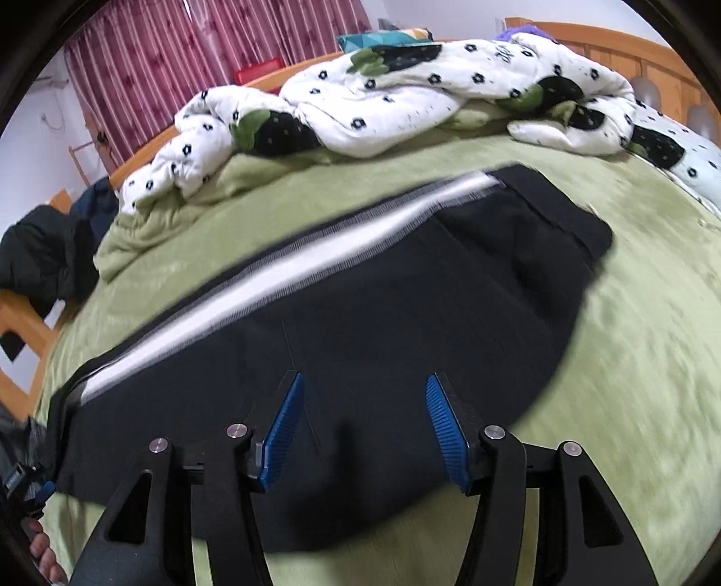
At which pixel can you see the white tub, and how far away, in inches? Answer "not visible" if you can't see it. not visible
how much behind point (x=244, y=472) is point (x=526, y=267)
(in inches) 5.2
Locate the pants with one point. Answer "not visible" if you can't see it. (x=382, y=306)
